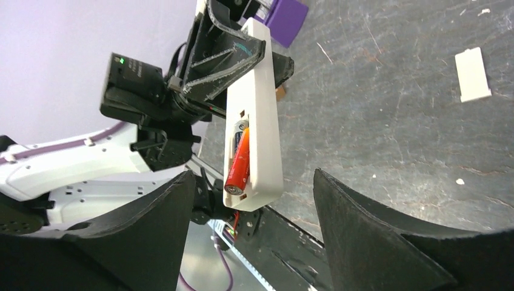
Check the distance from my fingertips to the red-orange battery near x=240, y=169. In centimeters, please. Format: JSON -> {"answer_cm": 1.2}
